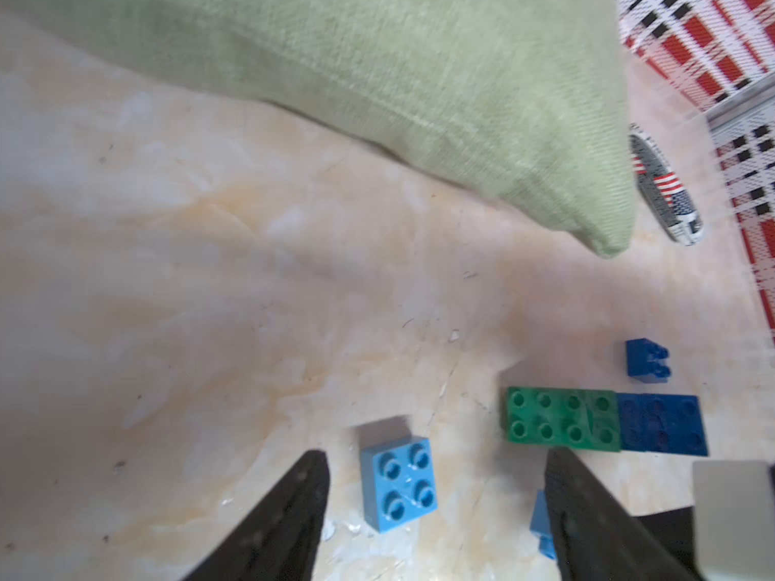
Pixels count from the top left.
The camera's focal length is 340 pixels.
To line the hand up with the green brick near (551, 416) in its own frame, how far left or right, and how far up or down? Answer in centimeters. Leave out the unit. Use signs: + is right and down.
(7.0, 7.9)

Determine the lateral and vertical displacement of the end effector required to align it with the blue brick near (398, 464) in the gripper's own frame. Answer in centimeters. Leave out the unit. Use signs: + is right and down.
(-1.8, 6.2)

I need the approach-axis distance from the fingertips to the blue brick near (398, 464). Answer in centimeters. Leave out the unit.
4.5

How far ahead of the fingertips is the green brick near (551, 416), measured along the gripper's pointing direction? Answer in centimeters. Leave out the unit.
8.6

